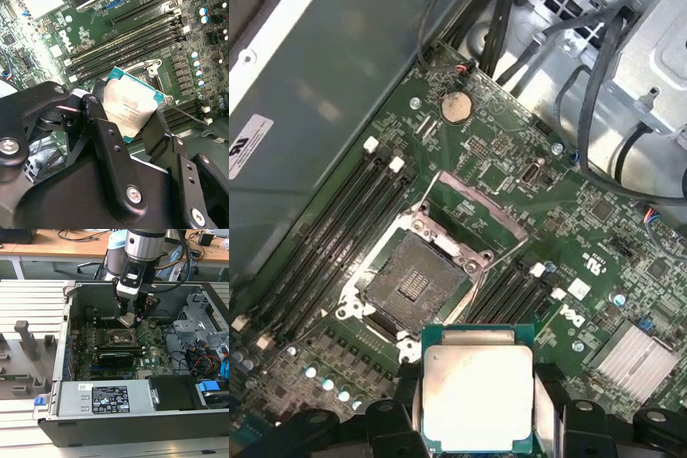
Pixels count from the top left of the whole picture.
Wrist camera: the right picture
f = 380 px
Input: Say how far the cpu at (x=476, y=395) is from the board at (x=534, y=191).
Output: around 15.8 cm
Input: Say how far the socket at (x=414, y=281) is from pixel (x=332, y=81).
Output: around 14.0 cm
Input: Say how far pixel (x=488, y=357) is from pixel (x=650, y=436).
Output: around 6.0 cm
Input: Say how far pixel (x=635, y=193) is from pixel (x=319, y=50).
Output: around 21.0 cm
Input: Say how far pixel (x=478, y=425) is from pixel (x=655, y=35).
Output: around 19.1 cm
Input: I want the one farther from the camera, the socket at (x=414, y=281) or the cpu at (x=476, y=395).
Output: the socket
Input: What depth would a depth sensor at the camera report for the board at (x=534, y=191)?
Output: around 26.4 cm
